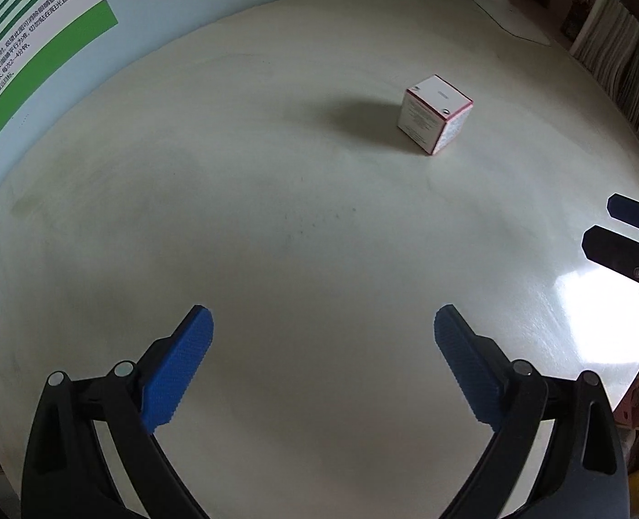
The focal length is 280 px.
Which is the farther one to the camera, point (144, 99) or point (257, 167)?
point (144, 99)

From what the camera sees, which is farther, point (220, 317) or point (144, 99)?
point (144, 99)

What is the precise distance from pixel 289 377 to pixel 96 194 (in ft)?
0.854

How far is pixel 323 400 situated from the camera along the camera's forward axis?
16.9 centimetres

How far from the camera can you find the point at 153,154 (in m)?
0.224

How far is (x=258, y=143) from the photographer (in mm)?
217

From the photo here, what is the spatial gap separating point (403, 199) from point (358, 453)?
185 mm

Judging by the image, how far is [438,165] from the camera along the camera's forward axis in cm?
20.2

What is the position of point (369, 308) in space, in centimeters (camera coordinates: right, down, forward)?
(3.3, 3.3, 18.1)

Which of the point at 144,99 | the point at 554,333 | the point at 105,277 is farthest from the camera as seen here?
the point at 144,99

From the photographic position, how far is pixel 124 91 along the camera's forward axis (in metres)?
0.259

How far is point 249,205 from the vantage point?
0.204 meters

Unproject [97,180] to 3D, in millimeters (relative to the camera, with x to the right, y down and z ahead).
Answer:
(-242, -80, 225)

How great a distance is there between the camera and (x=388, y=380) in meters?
0.169

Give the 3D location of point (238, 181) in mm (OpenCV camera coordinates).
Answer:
(-64, -61, 209)

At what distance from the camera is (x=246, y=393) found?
0.566 feet

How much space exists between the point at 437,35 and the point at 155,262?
40.4 centimetres

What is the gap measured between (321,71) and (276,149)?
10.5cm

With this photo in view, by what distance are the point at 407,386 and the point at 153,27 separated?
1.686ft

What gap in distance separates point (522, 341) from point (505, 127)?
199 mm

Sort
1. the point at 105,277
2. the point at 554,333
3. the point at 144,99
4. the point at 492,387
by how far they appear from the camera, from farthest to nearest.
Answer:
1. the point at 144,99
2. the point at 105,277
3. the point at 554,333
4. the point at 492,387

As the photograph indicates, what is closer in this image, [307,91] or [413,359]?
[413,359]

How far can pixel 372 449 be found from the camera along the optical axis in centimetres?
15.8
